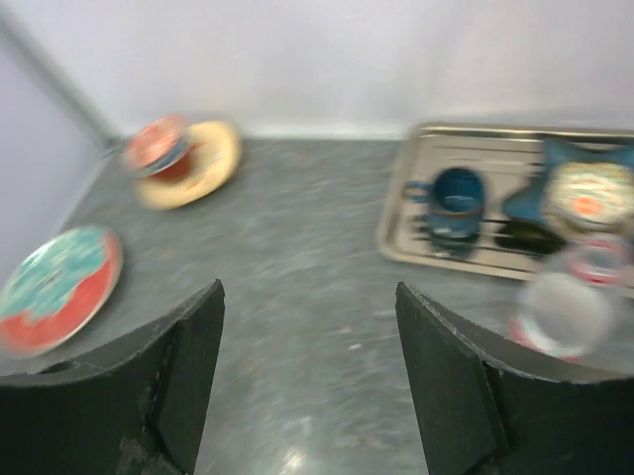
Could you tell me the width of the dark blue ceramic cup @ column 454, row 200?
Somewhere near 81 mm.
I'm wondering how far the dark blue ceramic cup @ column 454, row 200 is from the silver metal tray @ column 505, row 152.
My estimate is 126 mm.
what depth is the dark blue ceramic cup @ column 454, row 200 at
I'd estimate 534 mm.
